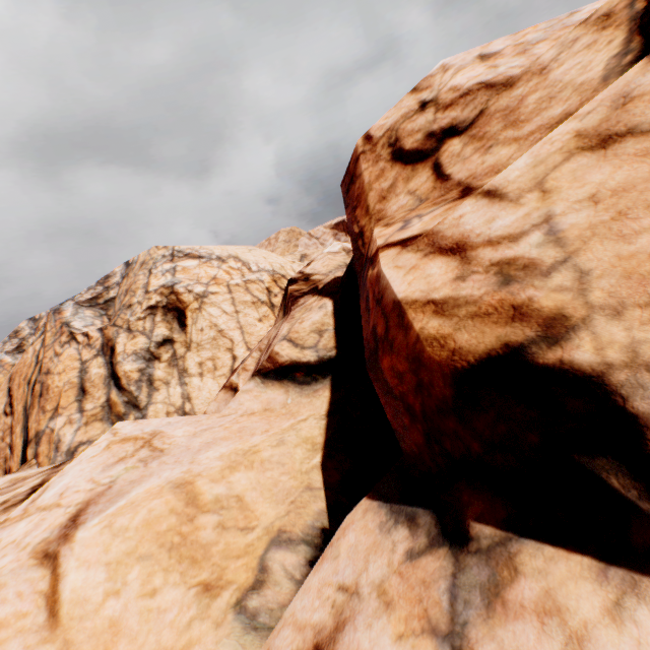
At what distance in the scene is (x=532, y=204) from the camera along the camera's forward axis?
2.45m

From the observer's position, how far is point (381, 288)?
3.28 m

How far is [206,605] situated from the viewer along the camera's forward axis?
3.32 metres

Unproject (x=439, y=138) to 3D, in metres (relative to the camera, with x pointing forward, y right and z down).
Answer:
(4.82, 1.70, -2.77)

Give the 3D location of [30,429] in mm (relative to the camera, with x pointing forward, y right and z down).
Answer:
(16297, -14744, 5220)

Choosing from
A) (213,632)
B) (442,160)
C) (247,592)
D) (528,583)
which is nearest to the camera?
(528,583)

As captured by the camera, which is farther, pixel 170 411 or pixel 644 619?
pixel 170 411

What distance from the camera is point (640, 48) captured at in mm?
3029

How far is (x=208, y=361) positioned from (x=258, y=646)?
45.3 ft

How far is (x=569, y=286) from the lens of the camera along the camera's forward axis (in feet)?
6.56

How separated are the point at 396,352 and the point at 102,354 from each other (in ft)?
57.0

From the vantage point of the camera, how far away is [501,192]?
108 inches

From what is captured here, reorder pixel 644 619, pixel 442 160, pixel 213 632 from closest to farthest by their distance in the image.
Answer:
pixel 644 619, pixel 213 632, pixel 442 160

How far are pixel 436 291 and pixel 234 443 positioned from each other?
3.88 metres

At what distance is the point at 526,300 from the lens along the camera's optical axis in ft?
6.90

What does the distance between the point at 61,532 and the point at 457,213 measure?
5.57 metres

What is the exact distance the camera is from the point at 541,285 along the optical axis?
82.0 inches

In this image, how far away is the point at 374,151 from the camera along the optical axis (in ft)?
18.8

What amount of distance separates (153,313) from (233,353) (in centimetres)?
461

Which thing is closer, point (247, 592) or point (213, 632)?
point (213, 632)

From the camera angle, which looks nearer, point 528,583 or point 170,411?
point 528,583

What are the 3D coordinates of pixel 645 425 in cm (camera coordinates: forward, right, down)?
(162, 159, 50)

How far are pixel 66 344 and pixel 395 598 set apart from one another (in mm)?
20171
